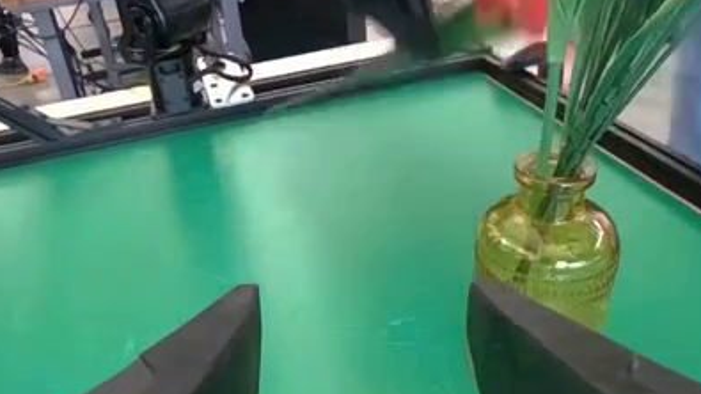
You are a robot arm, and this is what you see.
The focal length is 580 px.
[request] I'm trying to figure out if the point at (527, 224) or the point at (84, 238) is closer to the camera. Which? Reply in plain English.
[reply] The point at (527, 224), by the look of it.
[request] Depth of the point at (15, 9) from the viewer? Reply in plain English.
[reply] I'd say 168.2 cm.
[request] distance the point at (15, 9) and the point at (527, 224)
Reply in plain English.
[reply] I get 189.1 cm.
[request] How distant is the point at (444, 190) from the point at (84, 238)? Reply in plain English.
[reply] About 30.5 cm apart.
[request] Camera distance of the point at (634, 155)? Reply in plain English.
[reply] I'd say 50.0 cm.
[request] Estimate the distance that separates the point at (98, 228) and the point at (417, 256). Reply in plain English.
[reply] About 27.2 cm apart.
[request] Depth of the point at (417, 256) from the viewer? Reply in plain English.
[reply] About 41.7 cm from the camera.
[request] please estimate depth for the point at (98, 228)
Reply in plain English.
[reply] 47.8 cm from the camera.
